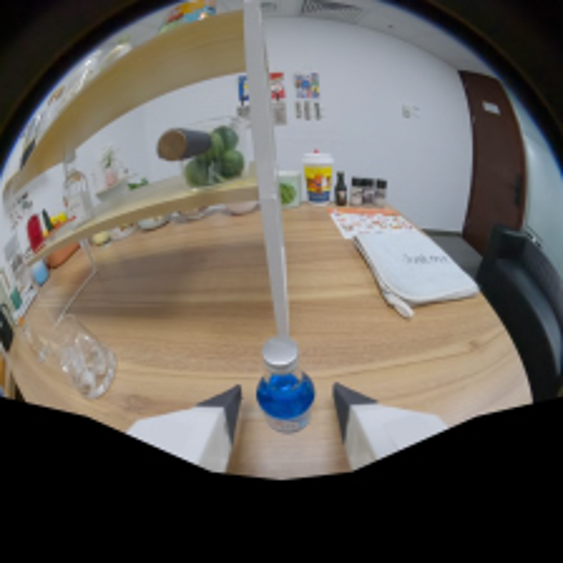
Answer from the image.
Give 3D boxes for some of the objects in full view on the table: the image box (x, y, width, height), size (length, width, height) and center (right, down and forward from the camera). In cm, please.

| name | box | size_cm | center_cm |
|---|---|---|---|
| blue liquid bottle | [256, 337, 58, 95] | [3.6, 2.8, 10.0] | [0.3, 7.9, 12.9] |

